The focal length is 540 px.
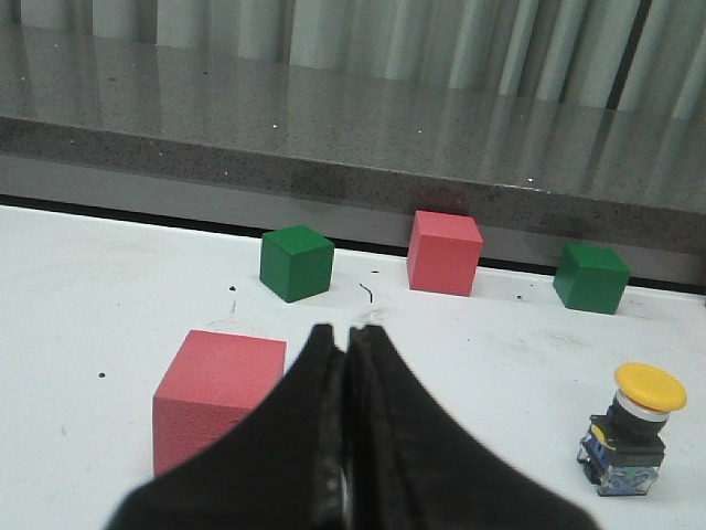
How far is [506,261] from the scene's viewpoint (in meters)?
0.591

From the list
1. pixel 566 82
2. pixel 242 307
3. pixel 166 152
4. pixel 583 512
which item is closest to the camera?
pixel 583 512

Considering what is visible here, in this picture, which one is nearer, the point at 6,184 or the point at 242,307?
the point at 242,307

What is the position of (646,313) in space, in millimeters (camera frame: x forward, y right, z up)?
(543, 291, -72)

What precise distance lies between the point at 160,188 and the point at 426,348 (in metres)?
0.328

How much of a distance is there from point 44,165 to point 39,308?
211mm

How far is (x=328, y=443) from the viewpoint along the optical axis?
0.246 ft

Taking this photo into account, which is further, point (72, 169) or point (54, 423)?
point (72, 169)

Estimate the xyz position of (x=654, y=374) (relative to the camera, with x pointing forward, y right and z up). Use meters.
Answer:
(0.318, 0.175, -0.078)

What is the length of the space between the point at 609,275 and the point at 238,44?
87.1 cm

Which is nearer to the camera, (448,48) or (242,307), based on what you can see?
(242,307)

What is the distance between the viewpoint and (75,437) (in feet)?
1.042

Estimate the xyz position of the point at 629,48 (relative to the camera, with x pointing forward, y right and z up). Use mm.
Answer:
(1084, 547, 382)

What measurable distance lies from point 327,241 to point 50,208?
324 millimetres

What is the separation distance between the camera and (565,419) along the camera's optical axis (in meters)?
0.386

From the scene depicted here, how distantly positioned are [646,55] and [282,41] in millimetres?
725

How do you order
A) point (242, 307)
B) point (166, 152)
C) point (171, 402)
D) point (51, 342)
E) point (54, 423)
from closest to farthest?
point (171, 402)
point (54, 423)
point (51, 342)
point (242, 307)
point (166, 152)

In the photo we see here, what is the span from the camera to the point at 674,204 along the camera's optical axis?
0.570m

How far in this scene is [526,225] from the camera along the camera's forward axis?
571mm

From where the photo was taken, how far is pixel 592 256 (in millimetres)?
533

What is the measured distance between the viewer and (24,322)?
407mm

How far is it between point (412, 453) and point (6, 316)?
43.7cm

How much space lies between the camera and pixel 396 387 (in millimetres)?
92
